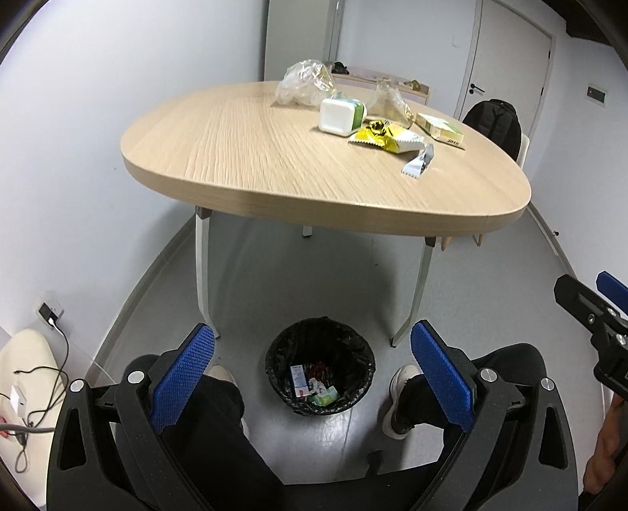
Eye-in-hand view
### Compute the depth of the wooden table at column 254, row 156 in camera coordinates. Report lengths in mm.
198 mm

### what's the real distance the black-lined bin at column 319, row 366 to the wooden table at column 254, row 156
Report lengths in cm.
70.8 cm

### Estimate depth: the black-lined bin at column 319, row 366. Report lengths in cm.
74.4 cm

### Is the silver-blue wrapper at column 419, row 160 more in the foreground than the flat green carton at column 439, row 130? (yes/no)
Yes

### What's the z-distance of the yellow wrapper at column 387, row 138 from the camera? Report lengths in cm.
22.8 cm

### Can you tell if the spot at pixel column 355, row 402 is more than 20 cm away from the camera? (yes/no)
Yes

